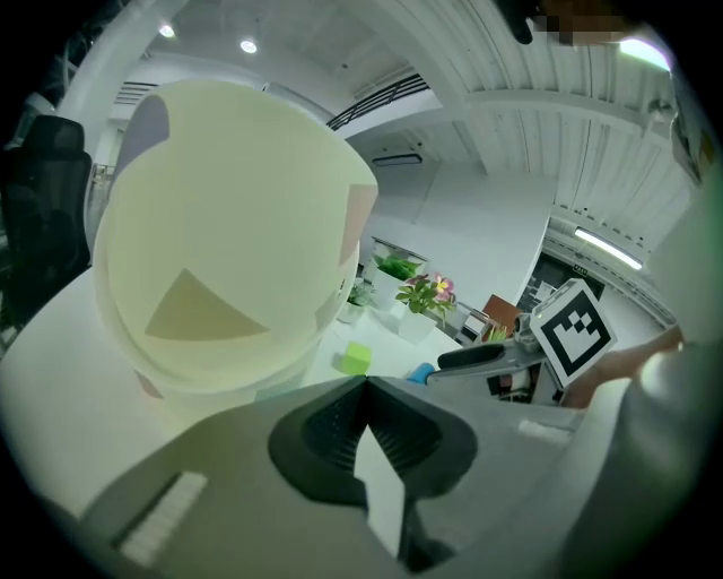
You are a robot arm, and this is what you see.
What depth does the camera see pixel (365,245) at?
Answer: Around 343.8 centimetres
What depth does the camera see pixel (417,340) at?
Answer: Around 34.1 centimetres
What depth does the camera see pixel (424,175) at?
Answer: Around 258.0 centimetres
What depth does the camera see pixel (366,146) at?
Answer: Around 275.8 centimetres
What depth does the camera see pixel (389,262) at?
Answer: Around 43.0 centimetres
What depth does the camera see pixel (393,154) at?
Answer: Around 265.8 centimetres
